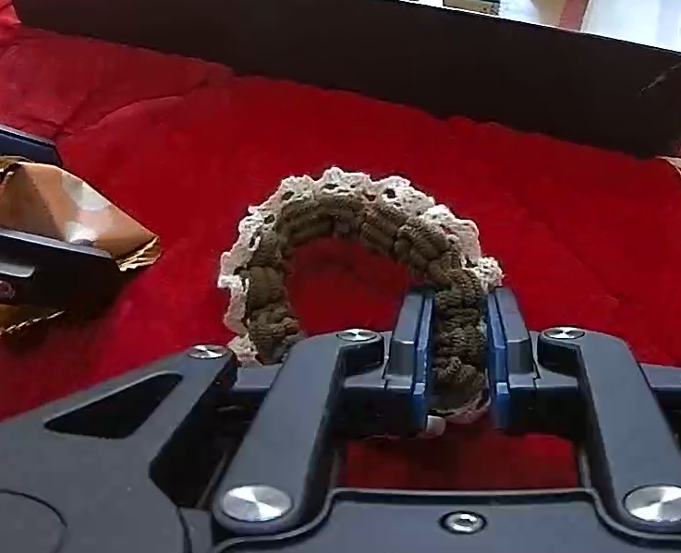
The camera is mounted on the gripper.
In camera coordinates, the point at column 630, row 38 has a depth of 25.4 centimeters.
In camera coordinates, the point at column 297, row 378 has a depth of 8.6 centimeters.
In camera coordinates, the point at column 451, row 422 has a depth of 15.0 centimeters.
